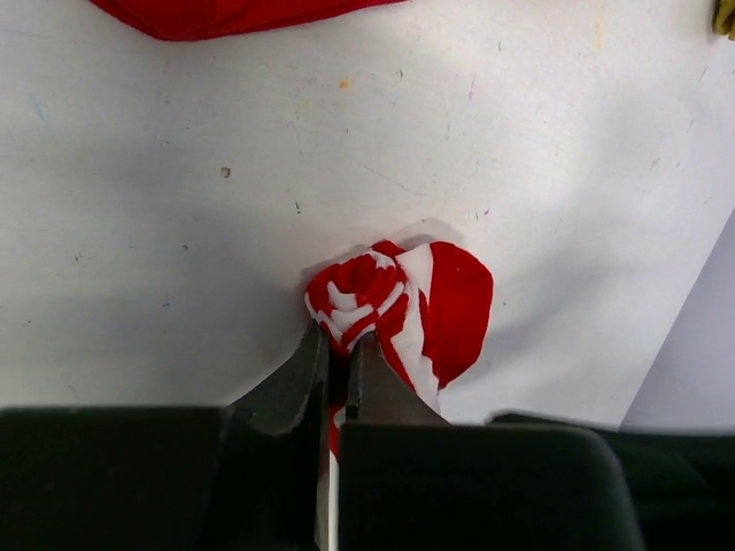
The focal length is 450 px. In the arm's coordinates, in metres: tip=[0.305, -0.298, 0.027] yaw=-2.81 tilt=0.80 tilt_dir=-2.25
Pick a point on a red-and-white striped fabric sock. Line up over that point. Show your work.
Red-and-white striped fabric sock: pixel (425, 297)
Going straight down, the gripper lands at: (317, 310)
Gap right in the picture ≈ 0.034 m
Gap up in the picture ≈ 0.001 m
Picture right, in the arm's axes = (cos(yaw), sin(yaw)) = (cos(-2.81), sin(-2.81)) = (-0.946, -0.326)
Picture up, in the arm's axes = (-sin(yaw), cos(yaw)) = (0.326, -0.946)
Move = gap right * picture right + gap up * picture up = 0.034 * (-0.946, -0.326) + 0.001 * (0.326, -0.946) = (-0.032, -0.012) m
New position = tip + move = (0.305, -0.298) + (-0.032, -0.012) = (0.273, -0.310) m
Length of the move = sqrt((-0.032)^2 + (-0.012)^2) = 0.034 m
Lined up before moving (within 0.02 m)? 0.034 >= 0.02, so no
